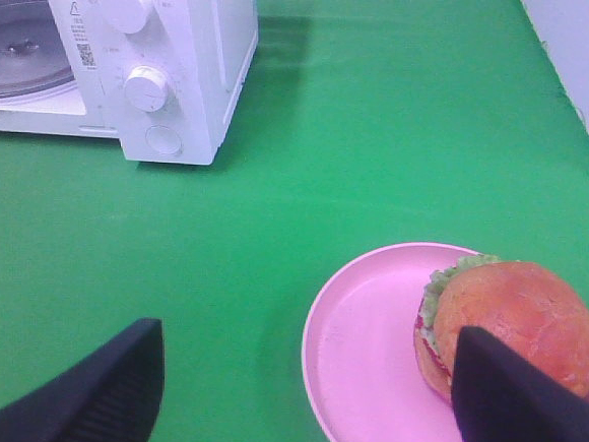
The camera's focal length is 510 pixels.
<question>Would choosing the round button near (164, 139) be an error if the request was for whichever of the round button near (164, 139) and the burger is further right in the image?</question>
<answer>Yes</answer>
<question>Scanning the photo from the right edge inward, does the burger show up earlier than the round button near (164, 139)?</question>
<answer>Yes</answer>
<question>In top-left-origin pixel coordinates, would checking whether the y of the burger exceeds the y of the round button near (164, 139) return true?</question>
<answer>Yes</answer>
